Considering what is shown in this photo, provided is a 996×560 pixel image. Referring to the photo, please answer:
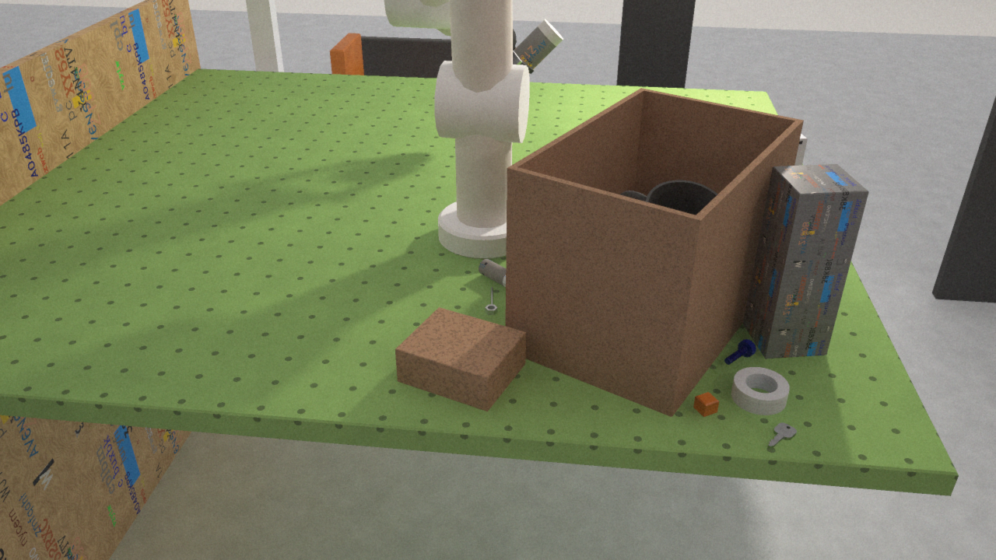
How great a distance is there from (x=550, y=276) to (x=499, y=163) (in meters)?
0.270

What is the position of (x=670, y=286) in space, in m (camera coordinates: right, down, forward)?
(0.158, 0.006, 0.760)

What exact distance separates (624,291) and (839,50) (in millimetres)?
4437

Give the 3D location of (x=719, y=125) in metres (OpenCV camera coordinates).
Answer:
(0.262, -0.183, 0.978)

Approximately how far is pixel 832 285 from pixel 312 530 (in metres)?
1.174

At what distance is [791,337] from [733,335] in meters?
0.071

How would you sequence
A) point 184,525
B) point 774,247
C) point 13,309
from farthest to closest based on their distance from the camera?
point 184,525, point 13,309, point 774,247

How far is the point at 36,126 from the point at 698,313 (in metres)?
1.082

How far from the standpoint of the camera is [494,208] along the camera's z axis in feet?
3.570

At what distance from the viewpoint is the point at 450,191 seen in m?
1.279

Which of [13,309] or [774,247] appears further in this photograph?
[13,309]

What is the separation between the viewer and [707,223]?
0.733m

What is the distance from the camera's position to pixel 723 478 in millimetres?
1778

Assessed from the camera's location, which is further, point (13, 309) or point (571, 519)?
point (571, 519)

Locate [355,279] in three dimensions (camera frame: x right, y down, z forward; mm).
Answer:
(-182, 0, 1052)

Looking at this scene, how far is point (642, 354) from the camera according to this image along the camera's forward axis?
813 mm

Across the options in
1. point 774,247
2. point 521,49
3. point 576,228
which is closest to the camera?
point 576,228

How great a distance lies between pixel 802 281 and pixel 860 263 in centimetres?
190.0

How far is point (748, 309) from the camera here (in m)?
0.948

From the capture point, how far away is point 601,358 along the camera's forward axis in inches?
33.28

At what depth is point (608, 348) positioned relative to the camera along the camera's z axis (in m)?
0.835

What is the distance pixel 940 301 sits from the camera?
239.0 cm
